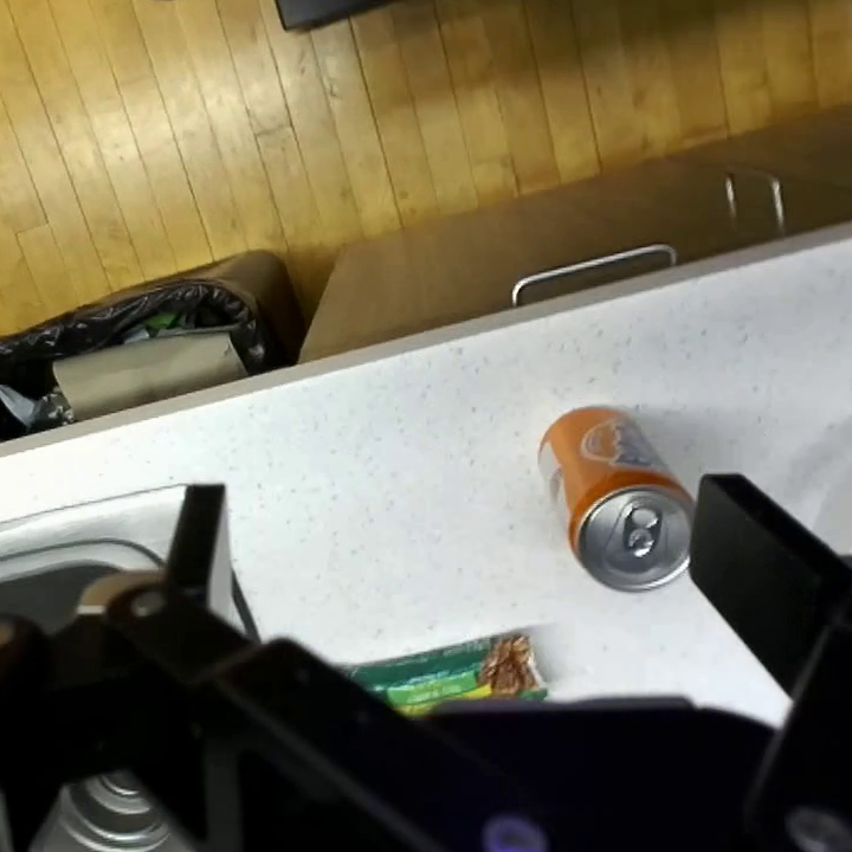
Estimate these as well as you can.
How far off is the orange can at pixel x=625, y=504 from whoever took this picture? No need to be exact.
38 centimeters
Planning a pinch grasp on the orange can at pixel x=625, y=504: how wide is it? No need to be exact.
6 centimeters
